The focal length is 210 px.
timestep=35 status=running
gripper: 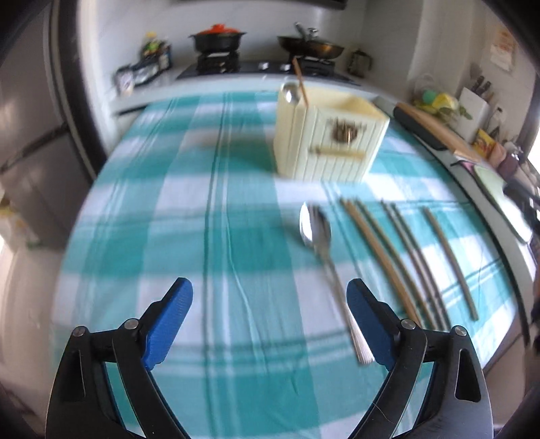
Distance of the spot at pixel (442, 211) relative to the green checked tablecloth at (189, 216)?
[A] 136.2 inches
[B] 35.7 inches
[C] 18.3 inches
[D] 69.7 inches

C

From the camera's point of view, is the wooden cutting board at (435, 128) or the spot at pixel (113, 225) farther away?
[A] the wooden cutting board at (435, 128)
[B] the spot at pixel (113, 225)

A

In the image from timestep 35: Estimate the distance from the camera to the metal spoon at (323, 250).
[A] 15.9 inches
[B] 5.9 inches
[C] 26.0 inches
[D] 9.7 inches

D

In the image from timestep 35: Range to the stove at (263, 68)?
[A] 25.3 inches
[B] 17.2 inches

A

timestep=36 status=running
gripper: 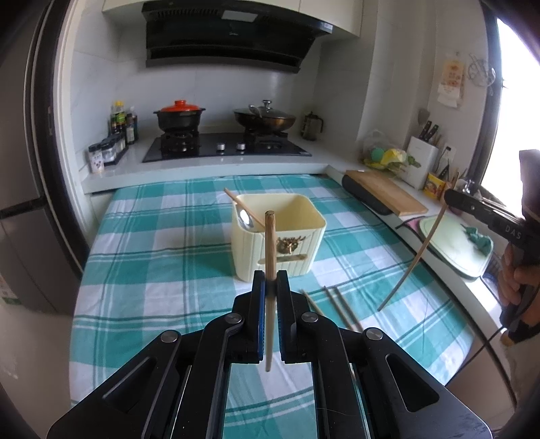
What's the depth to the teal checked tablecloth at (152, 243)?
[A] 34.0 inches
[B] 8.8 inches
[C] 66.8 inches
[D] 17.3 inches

D

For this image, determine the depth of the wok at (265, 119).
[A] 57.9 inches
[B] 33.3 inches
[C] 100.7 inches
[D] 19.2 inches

B

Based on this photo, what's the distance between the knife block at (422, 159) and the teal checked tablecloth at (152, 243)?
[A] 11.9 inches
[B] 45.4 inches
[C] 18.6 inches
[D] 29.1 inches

B

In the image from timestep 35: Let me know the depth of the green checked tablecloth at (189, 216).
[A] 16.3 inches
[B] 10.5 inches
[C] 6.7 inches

B

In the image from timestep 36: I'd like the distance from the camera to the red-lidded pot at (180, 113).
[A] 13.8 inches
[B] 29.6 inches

B

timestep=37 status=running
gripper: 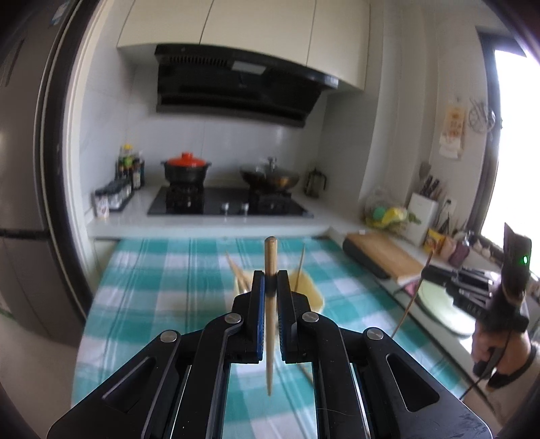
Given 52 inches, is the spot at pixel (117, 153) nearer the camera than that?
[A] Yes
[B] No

A

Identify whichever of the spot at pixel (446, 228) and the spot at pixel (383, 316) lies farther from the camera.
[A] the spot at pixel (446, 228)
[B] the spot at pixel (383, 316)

A

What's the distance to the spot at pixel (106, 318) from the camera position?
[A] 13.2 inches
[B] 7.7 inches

A

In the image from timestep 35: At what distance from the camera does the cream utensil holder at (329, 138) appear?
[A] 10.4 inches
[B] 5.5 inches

A

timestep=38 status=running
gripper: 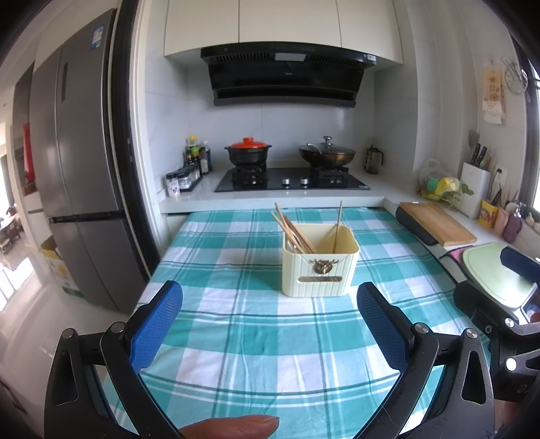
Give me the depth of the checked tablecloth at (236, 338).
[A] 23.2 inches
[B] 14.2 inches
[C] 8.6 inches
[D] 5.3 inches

B

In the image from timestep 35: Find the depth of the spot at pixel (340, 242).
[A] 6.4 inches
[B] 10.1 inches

B

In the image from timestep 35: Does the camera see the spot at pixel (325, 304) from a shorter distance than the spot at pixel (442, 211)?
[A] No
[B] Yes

B

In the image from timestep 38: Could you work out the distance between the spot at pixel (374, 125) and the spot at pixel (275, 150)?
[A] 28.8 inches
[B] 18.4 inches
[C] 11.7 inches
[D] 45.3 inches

A

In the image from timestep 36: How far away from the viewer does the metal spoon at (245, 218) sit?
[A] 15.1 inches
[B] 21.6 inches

A

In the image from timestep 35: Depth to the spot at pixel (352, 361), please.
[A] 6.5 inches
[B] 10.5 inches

A

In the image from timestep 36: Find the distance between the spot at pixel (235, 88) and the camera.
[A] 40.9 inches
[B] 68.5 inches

A

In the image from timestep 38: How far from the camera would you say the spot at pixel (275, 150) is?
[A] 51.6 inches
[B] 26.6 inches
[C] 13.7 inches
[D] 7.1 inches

A

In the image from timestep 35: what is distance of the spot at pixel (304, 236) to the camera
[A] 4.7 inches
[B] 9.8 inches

B

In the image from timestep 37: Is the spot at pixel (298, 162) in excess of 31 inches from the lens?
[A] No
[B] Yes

B

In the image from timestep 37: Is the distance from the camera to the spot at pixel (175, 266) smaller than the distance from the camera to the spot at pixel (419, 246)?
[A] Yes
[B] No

A

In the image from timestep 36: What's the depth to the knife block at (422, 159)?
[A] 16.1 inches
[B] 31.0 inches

B

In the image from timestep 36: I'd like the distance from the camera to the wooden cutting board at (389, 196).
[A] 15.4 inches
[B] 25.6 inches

B

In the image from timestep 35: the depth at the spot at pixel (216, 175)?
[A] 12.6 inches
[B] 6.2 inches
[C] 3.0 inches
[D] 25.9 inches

A

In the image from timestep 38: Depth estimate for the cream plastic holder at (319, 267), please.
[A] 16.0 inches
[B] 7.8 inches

A

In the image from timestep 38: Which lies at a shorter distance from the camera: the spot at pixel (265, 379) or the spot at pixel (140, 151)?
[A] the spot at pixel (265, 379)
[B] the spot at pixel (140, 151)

A

